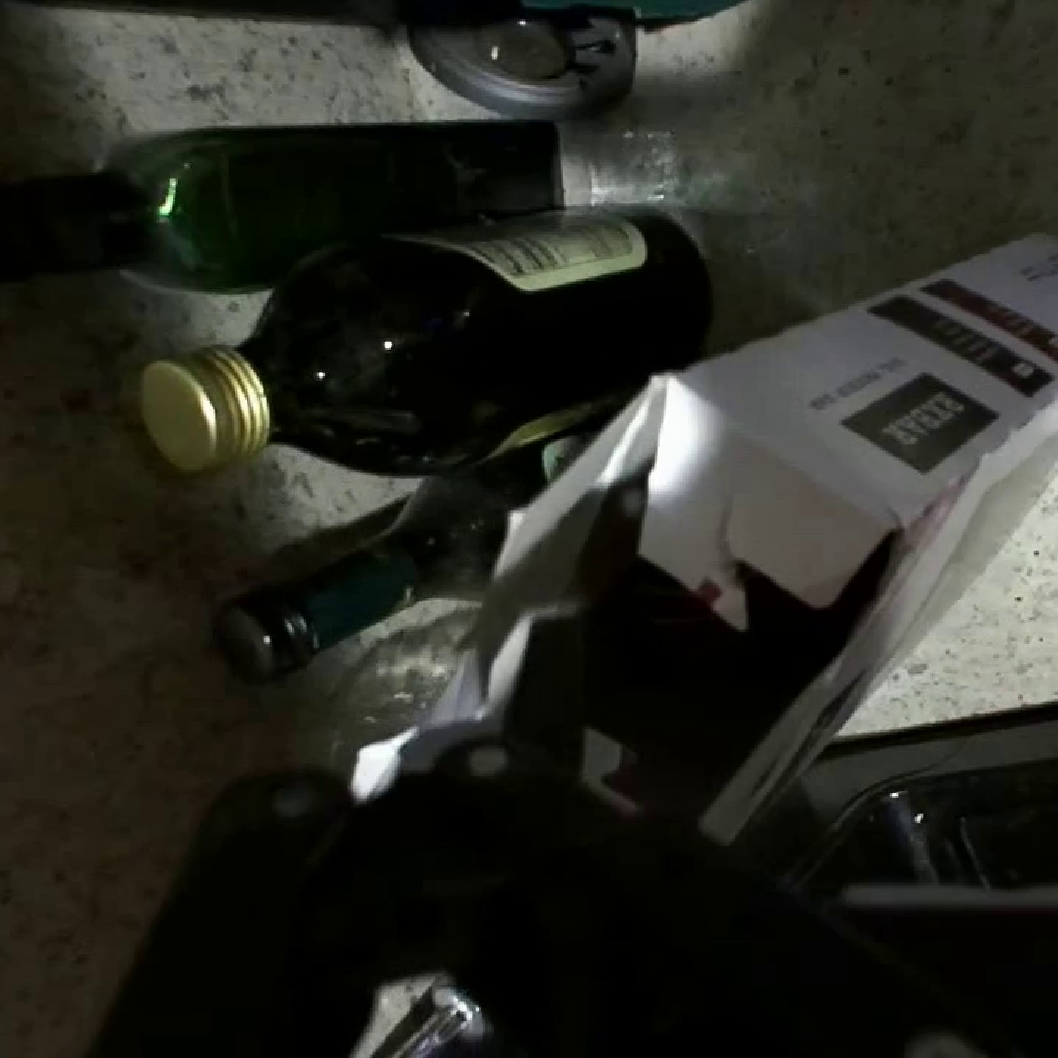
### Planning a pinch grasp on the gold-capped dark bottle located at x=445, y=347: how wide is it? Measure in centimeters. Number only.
8.3

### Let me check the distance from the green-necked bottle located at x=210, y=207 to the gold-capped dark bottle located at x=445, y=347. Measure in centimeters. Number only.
9.6

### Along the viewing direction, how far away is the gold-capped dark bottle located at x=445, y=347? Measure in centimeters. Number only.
36.9

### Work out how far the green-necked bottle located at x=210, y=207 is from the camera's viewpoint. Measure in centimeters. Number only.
37.4

